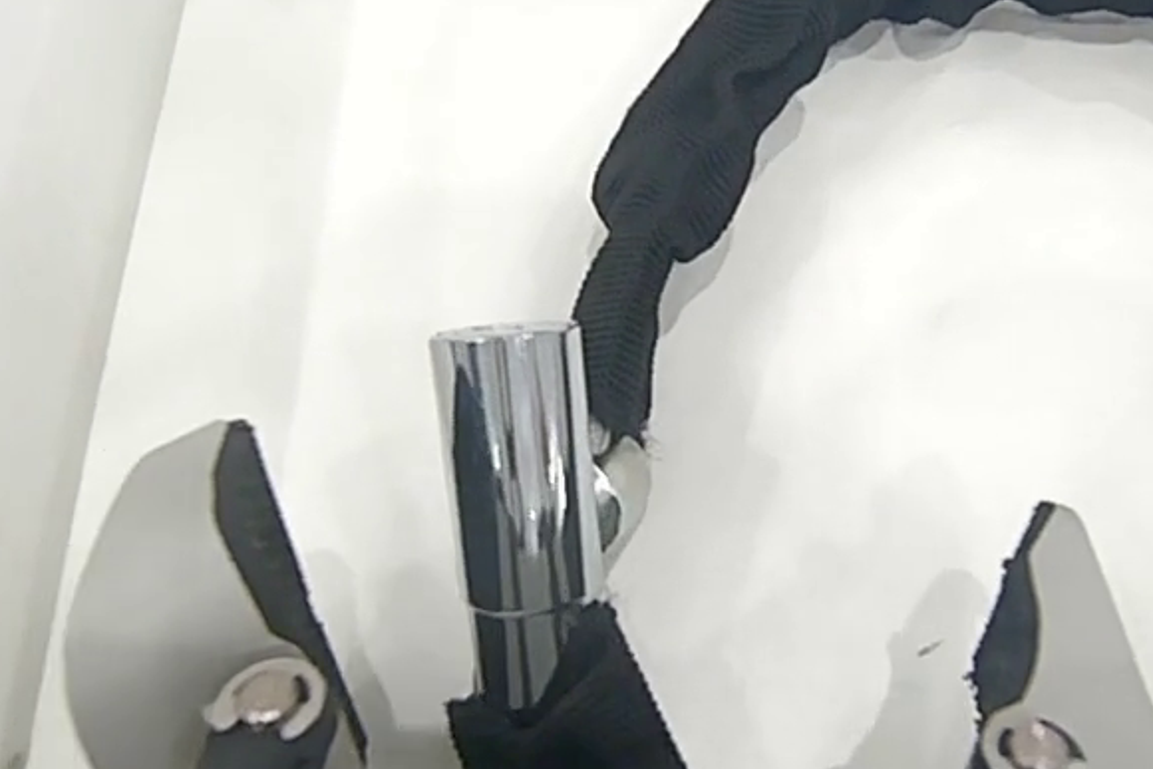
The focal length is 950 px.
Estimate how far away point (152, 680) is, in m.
0.09
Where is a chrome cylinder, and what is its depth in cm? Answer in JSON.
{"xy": [511, 384], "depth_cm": 11.1}
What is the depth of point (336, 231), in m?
0.17
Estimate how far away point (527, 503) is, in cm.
11.4
